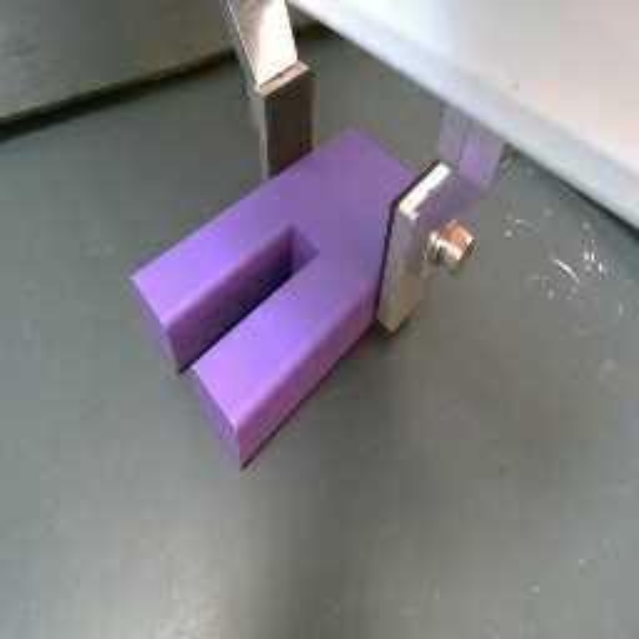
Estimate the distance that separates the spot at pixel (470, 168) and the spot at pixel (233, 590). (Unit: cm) About 10.1 cm, straight-line.
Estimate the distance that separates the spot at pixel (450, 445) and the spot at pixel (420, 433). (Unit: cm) About 1.0 cm, straight-line.
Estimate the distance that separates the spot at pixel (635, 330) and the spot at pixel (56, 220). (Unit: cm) About 23.0 cm, straight-line.
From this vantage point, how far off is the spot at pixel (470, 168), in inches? 3.9 in from the camera.
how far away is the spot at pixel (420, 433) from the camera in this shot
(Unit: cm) Close to 12.4 cm.
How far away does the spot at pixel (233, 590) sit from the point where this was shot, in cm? Its depth is about 9.9 cm.
